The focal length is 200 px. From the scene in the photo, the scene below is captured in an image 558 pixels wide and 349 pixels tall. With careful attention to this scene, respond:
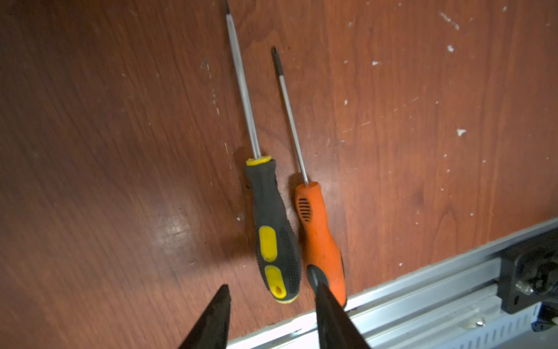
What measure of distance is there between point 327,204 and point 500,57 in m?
0.159

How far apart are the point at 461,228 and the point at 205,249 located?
0.707 ft

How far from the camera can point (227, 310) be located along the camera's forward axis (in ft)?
0.282

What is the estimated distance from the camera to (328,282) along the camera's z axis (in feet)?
0.395

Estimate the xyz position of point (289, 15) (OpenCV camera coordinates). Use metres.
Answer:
(0.008, -0.083, 0.105)

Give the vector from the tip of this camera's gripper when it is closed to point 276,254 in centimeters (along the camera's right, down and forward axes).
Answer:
(0.2, -1.1, 1.7)

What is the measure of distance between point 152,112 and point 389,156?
15.1cm

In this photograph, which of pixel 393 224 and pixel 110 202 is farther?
pixel 393 224

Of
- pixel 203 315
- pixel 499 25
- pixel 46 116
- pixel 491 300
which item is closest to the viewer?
pixel 203 315

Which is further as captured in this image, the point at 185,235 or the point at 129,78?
the point at 185,235

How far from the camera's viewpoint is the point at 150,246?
118 millimetres

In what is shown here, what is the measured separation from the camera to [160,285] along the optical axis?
0.125 meters

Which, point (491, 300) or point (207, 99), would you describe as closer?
point (207, 99)

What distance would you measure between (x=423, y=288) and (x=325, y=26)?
0.218 meters

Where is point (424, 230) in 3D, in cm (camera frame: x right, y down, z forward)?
(12.5, 4.0, 16.4)

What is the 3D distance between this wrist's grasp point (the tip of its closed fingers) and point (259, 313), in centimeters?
6.8

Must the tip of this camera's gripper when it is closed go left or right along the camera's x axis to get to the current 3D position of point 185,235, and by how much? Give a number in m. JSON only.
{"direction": "left", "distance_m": 0.054}

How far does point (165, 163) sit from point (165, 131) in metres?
0.016

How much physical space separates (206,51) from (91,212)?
10.2cm

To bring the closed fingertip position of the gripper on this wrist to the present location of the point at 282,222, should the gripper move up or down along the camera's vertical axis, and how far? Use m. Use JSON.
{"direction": "up", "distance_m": 0.029}

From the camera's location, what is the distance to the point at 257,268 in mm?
137

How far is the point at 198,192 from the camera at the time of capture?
4.57 inches

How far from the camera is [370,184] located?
0.141 metres

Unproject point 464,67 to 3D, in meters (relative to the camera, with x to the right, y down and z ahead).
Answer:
(0.132, -0.073, 0.136)

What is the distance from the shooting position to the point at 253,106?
0.366 ft

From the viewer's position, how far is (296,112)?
0.384ft

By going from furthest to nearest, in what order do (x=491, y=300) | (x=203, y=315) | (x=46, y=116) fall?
1. (x=491, y=300)
2. (x=46, y=116)
3. (x=203, y=315)
